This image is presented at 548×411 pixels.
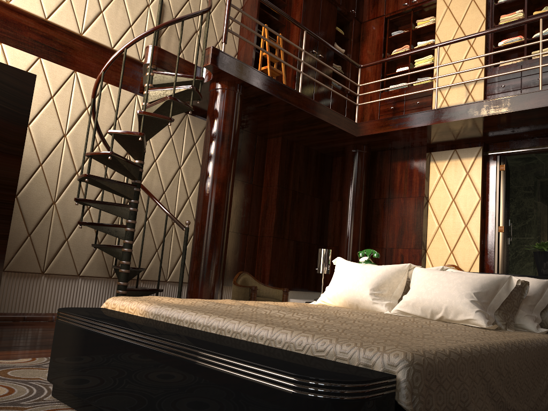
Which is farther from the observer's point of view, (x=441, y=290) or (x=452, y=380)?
(x=441, y=290)

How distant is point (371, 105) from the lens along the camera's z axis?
6.38 metres

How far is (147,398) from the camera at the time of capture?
1333 mm

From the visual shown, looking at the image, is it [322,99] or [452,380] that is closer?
[452,380]

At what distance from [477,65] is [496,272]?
234 cm

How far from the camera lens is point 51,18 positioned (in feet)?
13.2

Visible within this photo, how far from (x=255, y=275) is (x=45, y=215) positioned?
8.22 feet

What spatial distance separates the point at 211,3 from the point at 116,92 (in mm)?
1199

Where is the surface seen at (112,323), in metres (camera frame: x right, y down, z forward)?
(-0.53, 0.39, 1.55)

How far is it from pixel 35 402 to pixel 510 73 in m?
4.56

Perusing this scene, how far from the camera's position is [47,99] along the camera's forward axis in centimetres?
397

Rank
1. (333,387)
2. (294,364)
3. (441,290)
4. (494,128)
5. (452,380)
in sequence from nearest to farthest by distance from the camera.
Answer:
(333,387)
(294,364)
(452,380)
(441,290)
(494,128)

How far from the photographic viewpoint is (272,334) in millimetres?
1390

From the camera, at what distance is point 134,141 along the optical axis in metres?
3.66

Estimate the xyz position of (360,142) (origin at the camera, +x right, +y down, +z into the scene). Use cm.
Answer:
(103, -76, 568)

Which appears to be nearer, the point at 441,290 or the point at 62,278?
the point at 441,290

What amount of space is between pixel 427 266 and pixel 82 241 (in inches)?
145

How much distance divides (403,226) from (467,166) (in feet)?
3.21

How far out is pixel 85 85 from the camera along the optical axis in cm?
421

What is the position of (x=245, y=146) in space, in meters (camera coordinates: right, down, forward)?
(-0.33, -0.69, 5.63)

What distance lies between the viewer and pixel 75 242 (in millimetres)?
4098

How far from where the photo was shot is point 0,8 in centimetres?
382

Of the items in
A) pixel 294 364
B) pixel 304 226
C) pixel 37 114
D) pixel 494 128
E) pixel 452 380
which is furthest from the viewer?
pixel 304 226
